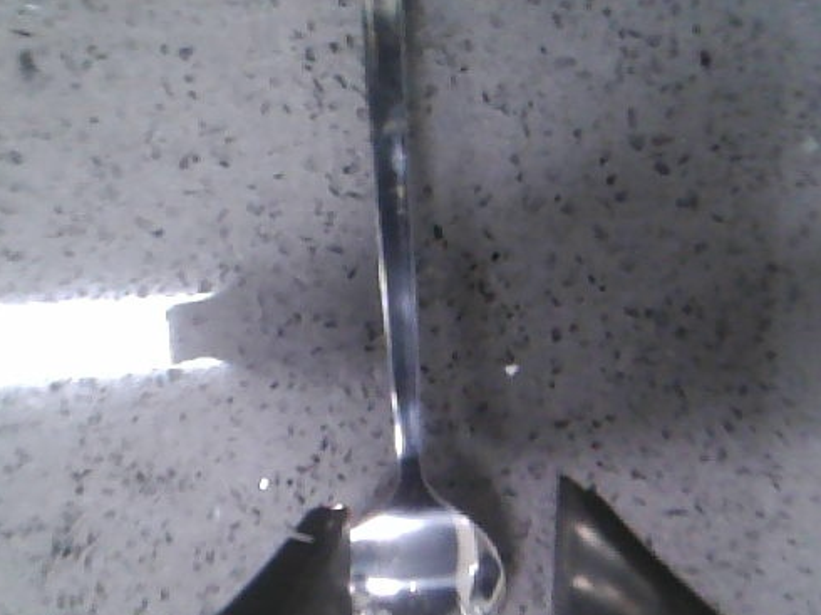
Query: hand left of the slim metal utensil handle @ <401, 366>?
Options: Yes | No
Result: No
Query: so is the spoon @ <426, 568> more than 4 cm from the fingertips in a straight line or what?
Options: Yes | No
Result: Yes
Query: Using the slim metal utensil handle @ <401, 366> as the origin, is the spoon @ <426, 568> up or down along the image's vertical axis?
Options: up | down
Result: down
